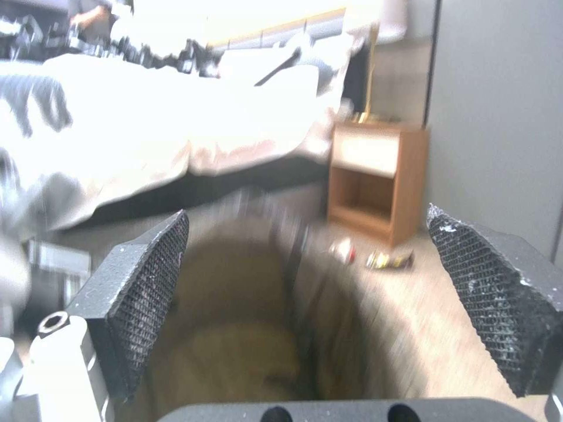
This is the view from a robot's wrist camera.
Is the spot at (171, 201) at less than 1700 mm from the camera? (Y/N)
Y
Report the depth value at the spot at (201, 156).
919 mm
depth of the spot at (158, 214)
937 mm
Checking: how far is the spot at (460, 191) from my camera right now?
1307 mm
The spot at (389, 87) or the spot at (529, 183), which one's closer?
the spot at (529, 183)
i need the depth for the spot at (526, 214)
1135 mm
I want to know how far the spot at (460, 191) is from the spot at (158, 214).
1288 mm
